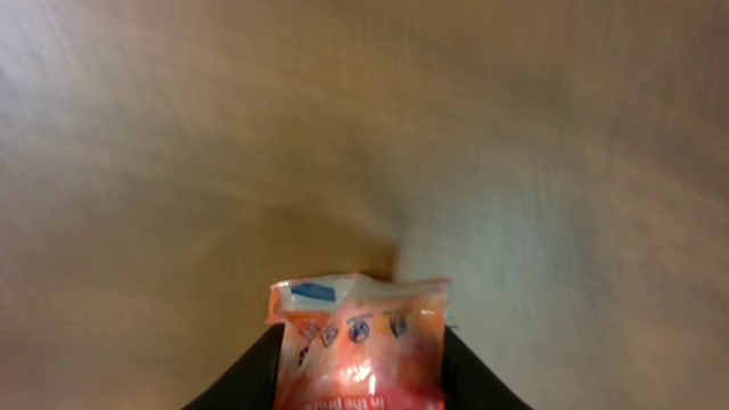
(1) Give me the depth of the packet at pixel column 360, row 358. Round it.
Solution: around 0.08 meters
